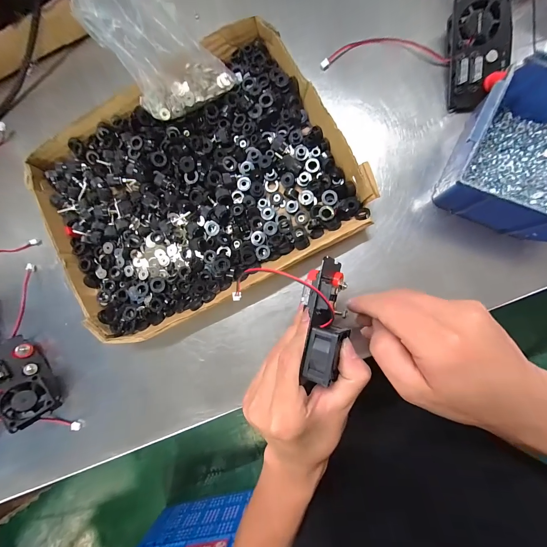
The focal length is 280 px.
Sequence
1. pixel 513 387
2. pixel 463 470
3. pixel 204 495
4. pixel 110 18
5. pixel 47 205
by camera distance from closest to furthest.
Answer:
pixel 513 387
pixel 110 18
pixel 463 470
pixel 47 205
pixel 204 495

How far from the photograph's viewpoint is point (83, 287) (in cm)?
30.2

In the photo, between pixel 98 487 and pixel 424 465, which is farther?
pixel 98 487

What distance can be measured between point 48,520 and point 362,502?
1.479m

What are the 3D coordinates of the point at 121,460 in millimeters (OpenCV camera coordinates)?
(-699, 860, 1265)

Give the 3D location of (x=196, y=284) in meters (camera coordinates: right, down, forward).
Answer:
(-0.082, 0.011, 0.292)

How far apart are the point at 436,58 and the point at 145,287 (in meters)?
0.395

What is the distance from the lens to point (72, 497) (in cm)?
113.0

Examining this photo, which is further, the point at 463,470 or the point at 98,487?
the point at 98,487

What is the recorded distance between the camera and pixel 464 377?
6.70 inches

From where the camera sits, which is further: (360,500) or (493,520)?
(360,500)

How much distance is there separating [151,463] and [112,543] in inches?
12.60

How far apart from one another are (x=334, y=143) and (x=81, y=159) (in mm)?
284

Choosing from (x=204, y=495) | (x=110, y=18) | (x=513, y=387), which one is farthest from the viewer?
(x=204, y=495)

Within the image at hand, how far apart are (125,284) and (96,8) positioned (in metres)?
0.242

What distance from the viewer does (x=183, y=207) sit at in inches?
11.54

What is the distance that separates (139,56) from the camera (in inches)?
9.90

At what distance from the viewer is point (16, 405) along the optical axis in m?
0.290

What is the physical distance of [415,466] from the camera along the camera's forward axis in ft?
0.975

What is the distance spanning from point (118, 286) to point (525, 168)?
0.442 m

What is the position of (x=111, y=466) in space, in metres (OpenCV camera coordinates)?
(-0.728, 0.867, 1.237)

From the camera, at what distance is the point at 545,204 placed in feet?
0.854

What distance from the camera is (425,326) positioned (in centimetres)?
17.5
